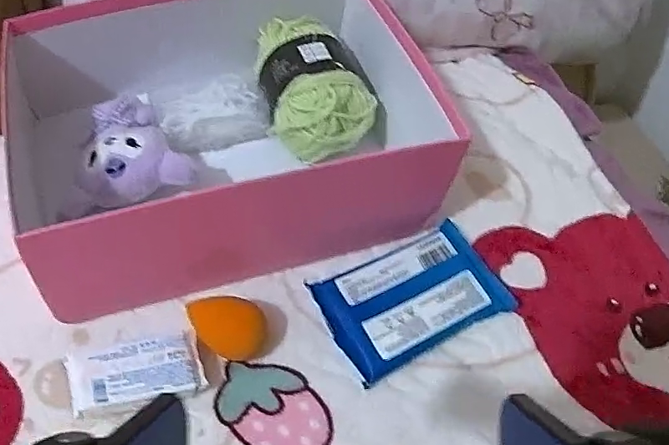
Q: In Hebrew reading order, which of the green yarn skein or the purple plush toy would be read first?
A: The green yarn skein.
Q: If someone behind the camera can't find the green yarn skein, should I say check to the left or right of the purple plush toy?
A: Right.
